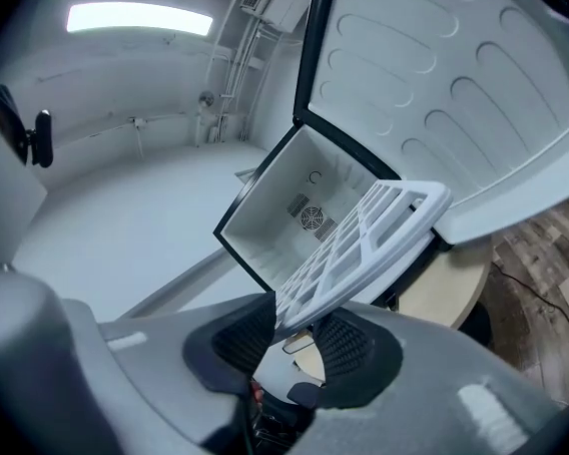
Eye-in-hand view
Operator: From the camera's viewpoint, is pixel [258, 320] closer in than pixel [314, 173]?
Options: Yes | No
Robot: Yes
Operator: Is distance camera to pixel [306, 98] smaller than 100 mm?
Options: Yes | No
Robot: No
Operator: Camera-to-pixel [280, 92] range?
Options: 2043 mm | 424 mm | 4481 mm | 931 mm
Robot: 2043 mm
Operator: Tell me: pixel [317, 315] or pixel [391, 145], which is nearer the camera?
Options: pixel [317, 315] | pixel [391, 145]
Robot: pixel [317, 315]
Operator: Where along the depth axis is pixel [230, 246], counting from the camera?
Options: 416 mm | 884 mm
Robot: 416 mm
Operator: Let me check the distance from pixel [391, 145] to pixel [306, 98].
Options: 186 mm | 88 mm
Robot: 186 mm
